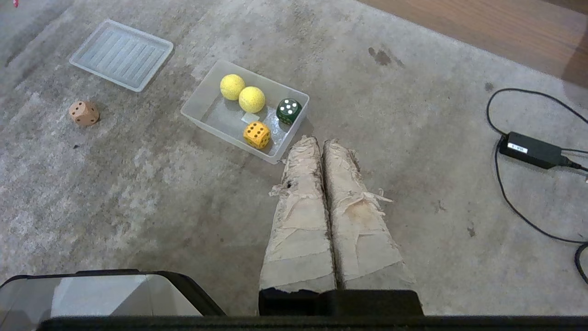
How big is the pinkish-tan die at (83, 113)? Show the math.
True span ≈ 6.2 cm
Edges: (75, 121), (93, 104)
Span in the image = √((93 - 75)² + (121 - 104)²) = 25 px
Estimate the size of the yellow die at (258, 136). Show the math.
True span ≈ 6.2 cm
Edges: (248, 125), (266, 144)
Span in the image = √((266 - 248)² + (144 - 125)²) = 26 px
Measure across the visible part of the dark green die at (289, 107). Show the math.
True span ≈ 6.0 cm
Edges: (281, 121), (294, 99)
Span in the image = √((294 - 281)² + (121 - 99)²) = 26 px
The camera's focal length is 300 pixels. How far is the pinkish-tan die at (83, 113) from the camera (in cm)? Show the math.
Distance = focal length · true span / span in the image = 300 · 6.2 / 25 = 74.4 cm
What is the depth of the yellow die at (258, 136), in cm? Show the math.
Distance = focal length · true span / span in the image = 300 · 6.2 / 26 = 71.5 cm
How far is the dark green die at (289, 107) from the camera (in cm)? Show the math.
Distance = focal length · true span / span in the image = 300 · 6.0 / 26 = 69.2 cm
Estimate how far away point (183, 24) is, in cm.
91.3
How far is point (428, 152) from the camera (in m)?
0.716
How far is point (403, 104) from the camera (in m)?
0.765
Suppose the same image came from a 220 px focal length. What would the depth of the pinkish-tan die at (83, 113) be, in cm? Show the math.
Distance = focal length · true span / span in the image = 220 · 6.2 / 25 = 54.6 cm
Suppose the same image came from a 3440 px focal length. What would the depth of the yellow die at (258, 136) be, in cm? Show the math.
Distance = focal length · true span / span in the image = 3440 · 6.2 / 26 = 820.3 cm
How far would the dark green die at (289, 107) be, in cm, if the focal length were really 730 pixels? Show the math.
Distance = focal length · true span / span in the image = 730 · 6.0 / 26 = 168.5 cm
